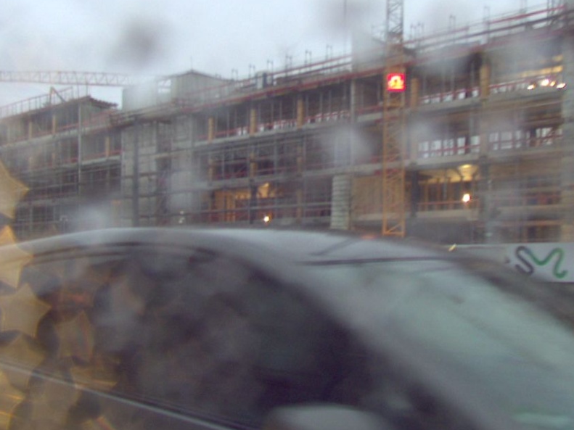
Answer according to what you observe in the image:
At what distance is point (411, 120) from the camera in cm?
5286

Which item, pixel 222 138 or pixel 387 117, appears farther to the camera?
pixel 222 138

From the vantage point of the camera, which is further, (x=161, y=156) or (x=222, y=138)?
(x=161, y=156)

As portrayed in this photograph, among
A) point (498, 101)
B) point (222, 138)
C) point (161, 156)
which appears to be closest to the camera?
point (498, 101)

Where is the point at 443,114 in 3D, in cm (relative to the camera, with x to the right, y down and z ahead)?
(1101, -682, 5171)

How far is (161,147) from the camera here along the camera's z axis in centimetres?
7212

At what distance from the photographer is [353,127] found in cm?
5635

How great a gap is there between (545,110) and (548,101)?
2535 mm

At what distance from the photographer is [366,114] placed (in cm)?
5542

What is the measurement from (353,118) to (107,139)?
106 feet

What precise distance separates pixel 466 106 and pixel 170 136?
102ft

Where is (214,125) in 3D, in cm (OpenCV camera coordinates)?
(-667, -801, 6720)

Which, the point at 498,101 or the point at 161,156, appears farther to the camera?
the point at 161,156

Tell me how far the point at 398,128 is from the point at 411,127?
281 cm

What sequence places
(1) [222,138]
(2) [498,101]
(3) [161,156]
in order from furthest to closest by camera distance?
(3) [161,156]
(1) [222,138]
(2) [498,101]

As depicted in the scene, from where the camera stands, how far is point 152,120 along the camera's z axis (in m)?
71.6

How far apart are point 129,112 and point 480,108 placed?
3682 centimetres

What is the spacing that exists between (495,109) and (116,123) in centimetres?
4008

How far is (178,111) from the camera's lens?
67940 millimetres

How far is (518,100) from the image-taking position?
47.7m

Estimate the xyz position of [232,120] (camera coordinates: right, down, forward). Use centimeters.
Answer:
(-543, -904, 7254)

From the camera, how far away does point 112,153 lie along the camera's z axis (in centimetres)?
7760

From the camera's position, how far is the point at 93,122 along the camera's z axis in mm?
79525
